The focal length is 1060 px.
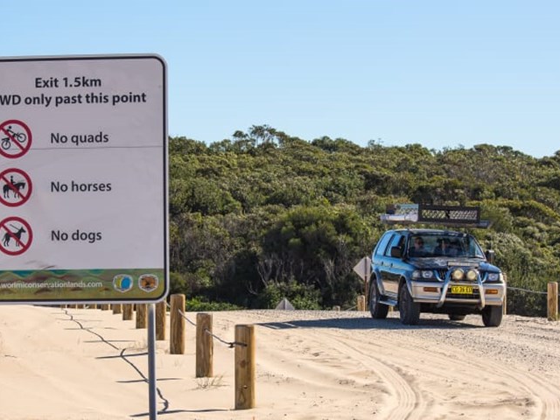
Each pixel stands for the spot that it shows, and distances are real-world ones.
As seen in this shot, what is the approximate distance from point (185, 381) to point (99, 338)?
18.7 feet

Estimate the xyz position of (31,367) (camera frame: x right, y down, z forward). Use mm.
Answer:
(-3234, 2059, 13828)

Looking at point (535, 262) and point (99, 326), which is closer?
point (99, 326)

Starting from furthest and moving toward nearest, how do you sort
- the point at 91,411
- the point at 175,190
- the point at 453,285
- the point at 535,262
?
1. the point at 175,190
2. the point at 535,262
3. the point at 453,285
4. the point at 91,411

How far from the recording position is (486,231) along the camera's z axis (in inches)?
1761

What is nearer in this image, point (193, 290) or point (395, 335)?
point (395, 335)

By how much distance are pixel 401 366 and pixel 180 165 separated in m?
57.8

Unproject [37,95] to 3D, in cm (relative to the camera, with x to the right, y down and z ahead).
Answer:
(-157, -74, 684)

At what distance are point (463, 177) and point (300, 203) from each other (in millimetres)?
13740

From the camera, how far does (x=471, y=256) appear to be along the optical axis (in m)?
20.5

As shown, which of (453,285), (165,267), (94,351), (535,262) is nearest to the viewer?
(165,267)

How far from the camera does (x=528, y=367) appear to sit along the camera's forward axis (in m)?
13.7

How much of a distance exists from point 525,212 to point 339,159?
25.1 m

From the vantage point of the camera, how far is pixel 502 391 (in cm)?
1149

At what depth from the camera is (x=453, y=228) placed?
34.4 meters

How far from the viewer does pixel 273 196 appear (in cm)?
6153

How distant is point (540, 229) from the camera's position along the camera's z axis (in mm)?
50844

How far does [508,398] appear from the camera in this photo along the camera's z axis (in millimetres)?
11010

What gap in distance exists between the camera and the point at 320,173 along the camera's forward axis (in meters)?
71.6

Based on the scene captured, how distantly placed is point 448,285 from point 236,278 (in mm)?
28735

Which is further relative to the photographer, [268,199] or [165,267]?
[268,199]

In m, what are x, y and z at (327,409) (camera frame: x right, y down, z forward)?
(0.47, 1.95, 10.41)

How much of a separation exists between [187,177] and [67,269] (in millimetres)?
60778
